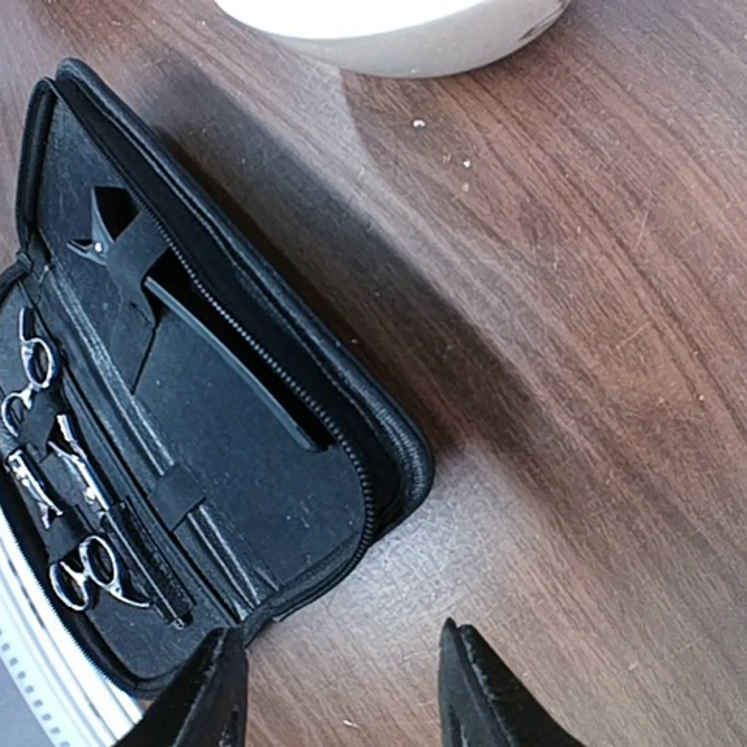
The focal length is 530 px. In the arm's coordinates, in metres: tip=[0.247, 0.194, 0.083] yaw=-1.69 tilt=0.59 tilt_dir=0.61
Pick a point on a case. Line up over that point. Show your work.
Case: pixel (195, 459)
Spot straight below the gripper: (435, 545)
Error right in the picture ≈ -0.082 m
Error up in the picture ≈ 0.025 m
Picture right, in the arm's axes = (cos(yaw), sin(yaw)) = (cos(-1.69), sin(-1.69)) = (-0.119, -0.993)
Picture up, in the arm's axes = (-sin(yaw), cos(yaw)) = (0.993, -0.119)
Move = error right * picture right + error up * picture up = -0.082 * (-0.119, -0.993) + 0.025 * (0.993, -0.119) = (0.035, 0.078) m
New position = tip + move = (0.247, 0.194) + (0.035, 0.078) = (0.282, 0.272) m
Length of the move = sqrt(0.035^2 + 0.078^2) = 0.085 m
Lined up before moving (within 0.02 m)? 0.085 >= 0.02, so no
